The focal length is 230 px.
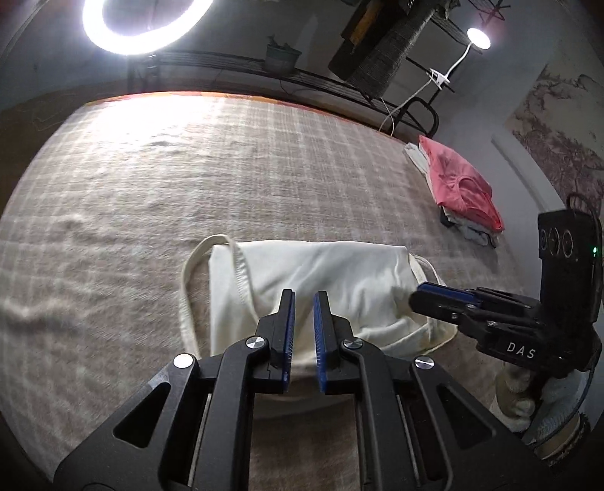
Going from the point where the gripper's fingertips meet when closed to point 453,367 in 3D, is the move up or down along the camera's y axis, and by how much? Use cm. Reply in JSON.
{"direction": "down", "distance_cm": 13.4}

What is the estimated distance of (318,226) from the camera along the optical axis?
267 millimetres

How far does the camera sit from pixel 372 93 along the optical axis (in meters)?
0.74

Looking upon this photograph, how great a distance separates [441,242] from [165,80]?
140.8 cm

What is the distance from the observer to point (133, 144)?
24.3 centimetres

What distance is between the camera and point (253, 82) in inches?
39.40

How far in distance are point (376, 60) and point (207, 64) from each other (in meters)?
0.65

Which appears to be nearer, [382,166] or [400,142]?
[382,166]

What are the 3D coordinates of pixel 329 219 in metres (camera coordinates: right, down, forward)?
(0.032, -0.021, 0.279)

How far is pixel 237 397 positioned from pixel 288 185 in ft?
0.86

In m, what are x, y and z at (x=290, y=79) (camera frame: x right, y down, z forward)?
(-0.053, -0.657, 0.804)

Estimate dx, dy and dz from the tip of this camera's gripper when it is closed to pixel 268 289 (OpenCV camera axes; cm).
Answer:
(-2.8, 0.8, 5.4)

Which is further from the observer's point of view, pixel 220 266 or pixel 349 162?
pixel 349 162

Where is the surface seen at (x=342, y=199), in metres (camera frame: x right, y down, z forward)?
(0.054, -0.051, 0.310)

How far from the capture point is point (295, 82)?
0.82 m

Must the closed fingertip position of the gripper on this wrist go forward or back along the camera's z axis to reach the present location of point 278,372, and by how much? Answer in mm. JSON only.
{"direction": "back", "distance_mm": 63}

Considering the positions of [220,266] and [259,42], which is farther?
[259,42]

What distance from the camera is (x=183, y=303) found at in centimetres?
17.1

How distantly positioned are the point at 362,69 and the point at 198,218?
0.84 meters

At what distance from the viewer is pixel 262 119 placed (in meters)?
0.36

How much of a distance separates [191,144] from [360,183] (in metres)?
0.26

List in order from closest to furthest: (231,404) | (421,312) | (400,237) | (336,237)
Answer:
(231,404) → (421,312) → (336,237) → (400,237)

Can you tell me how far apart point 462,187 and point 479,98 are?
1.25 meters

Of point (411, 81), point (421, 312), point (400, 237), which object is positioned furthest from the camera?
point (411, 81)

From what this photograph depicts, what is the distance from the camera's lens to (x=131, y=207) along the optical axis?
0.650 ft

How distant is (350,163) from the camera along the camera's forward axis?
1.216 ft

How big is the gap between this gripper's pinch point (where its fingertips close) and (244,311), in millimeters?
62
